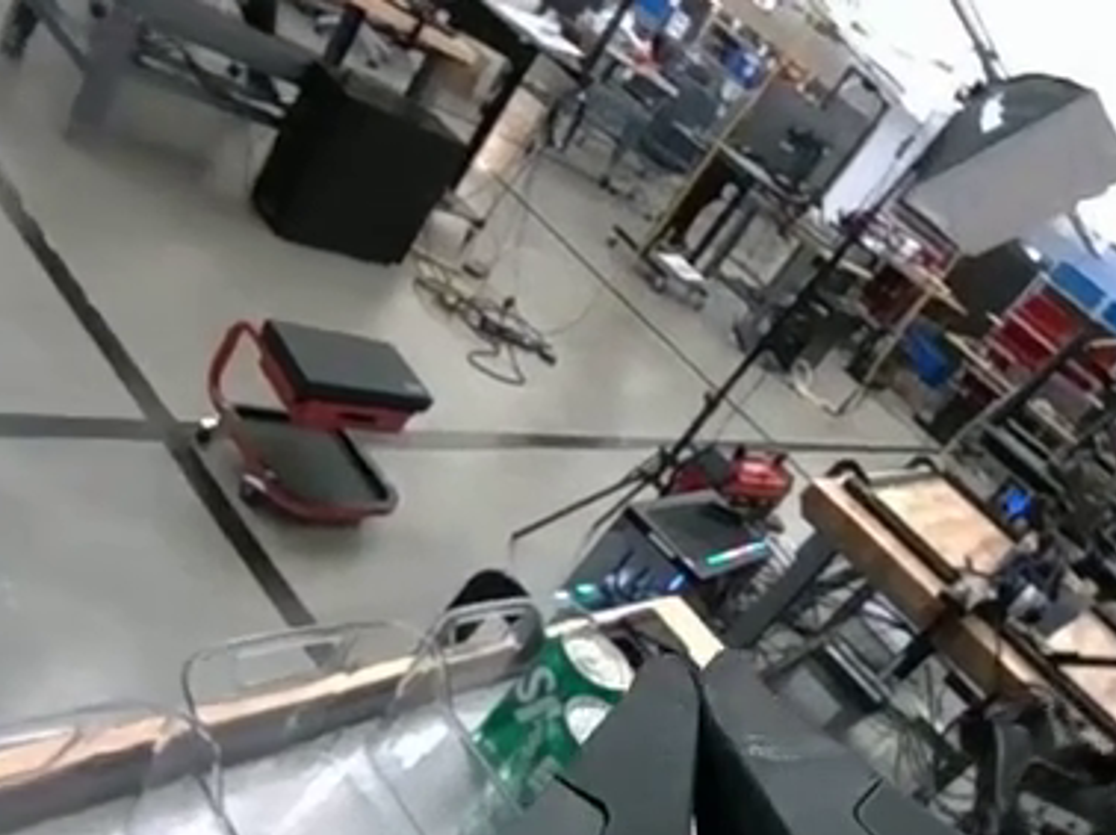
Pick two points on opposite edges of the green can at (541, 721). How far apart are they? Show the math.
True size ~ 11.7 cm
Opposite edges: (497, 775), (609, 642)
Apparent size = sqrt((609 - 497)**2 + (775 - 642)**2) = 174 px
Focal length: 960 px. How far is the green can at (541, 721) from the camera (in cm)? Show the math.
Distance = focal length * true size / apparent size = 960 * 11.7 / 174 = 64.6 cm
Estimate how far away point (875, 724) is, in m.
2.64
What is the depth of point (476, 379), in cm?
350.4
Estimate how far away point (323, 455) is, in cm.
239.8
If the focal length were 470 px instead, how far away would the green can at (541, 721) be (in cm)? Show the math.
Distance = focal length * true size / apparent size = 470 * 11.7 / 174 = 31.6 cm
